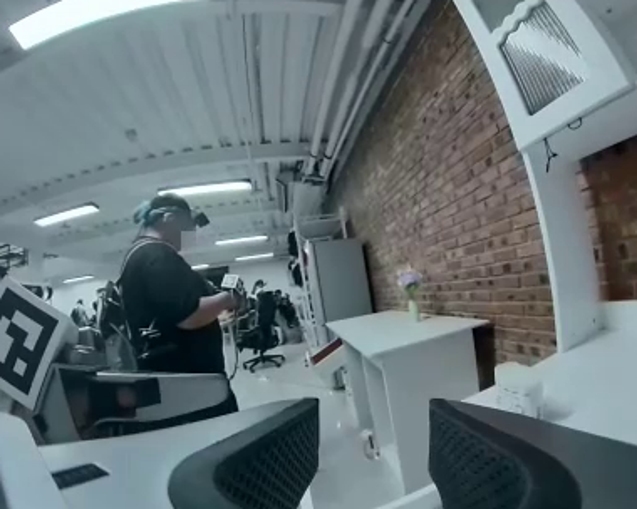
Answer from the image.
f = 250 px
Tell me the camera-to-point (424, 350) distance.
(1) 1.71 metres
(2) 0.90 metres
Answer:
2
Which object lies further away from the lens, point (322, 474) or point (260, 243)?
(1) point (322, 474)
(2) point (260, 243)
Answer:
2
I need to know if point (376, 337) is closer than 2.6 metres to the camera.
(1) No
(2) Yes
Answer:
2
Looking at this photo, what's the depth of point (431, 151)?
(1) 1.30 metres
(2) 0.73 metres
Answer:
1
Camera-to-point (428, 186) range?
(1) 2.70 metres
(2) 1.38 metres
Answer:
2
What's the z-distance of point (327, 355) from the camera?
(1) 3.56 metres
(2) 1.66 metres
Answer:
2
